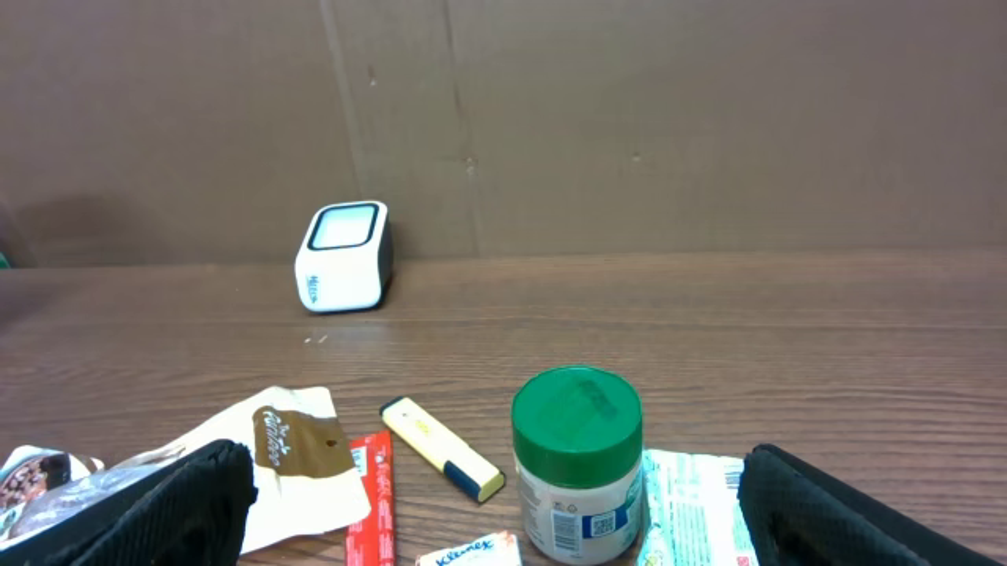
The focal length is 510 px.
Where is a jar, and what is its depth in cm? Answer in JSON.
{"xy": [578, 409], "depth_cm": 25.1}
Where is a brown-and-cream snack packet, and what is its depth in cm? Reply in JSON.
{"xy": [312, 496], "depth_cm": 30.7}
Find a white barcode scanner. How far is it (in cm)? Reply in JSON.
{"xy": [343, 257], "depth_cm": 53.2}
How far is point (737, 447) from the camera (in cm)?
32.7
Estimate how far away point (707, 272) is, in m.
0.549
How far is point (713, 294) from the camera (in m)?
0.506
